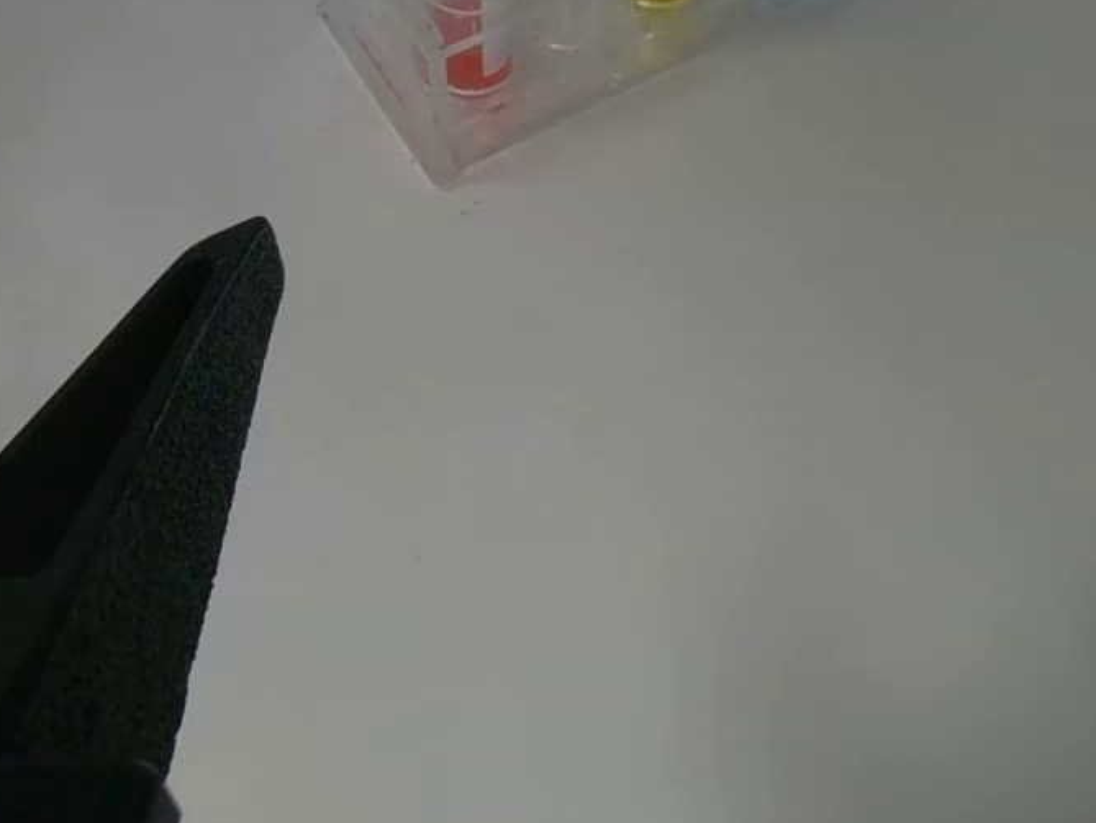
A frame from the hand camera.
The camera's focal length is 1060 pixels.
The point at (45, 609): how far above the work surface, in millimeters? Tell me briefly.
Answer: Relative to the work surface, the height of the point at (45, 609) is 242 mm.
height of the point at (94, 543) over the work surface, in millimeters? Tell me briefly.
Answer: Measured up from the work surface, the point at (94, 543) is at 239 mm.
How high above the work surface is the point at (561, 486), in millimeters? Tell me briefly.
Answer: The point at (561, 486) is 0 mm above the work surface.
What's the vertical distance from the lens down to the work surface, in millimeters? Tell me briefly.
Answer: The camera is 320 mm above the work surface.
